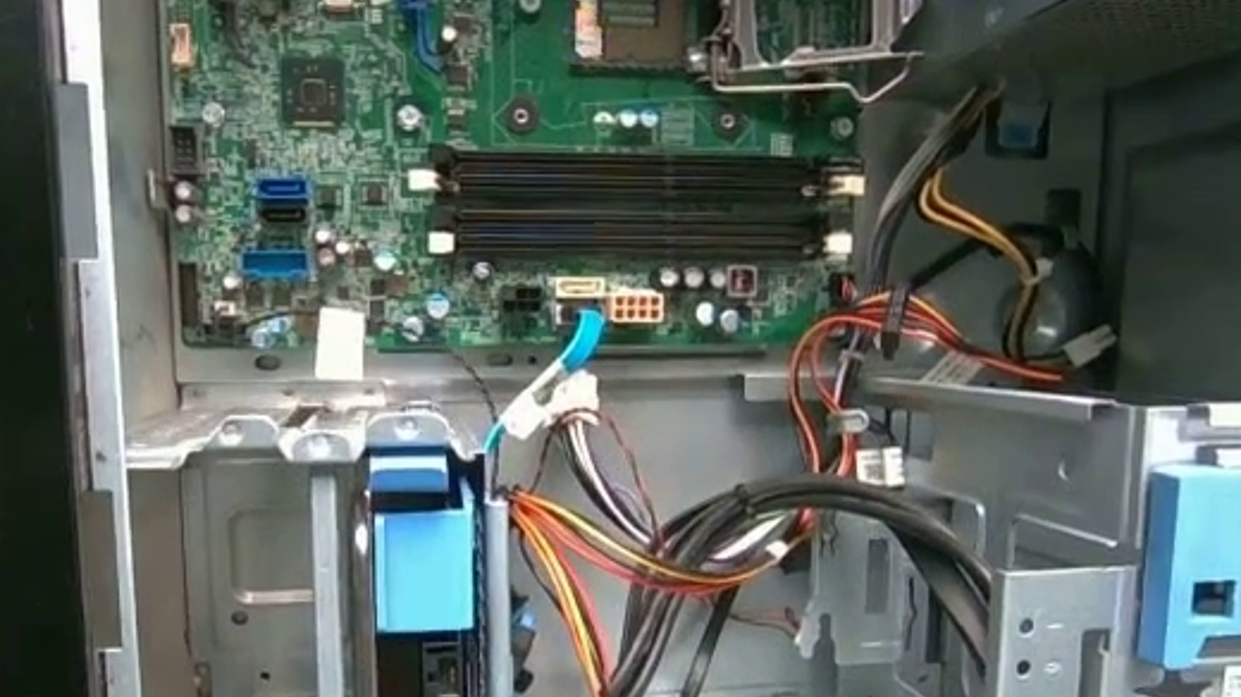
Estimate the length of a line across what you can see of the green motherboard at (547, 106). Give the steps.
True span: about 25.1 cm
Edge pixels: (170, 106), (855, 106)
Span in pixels = 855 - 170 = 685 px
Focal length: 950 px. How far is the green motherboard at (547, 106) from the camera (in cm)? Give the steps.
Distance = focal length * true span / span in pixels = 950 * 25.1 / 685 = 34.8 cm
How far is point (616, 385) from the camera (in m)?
0.371
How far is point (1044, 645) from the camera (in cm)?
22.5
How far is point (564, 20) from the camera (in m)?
0.340
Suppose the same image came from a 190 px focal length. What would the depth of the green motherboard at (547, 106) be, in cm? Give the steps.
Distance = focal length * true span / span in pixels = 190 * 25.1 / 685 = 7.0 cm
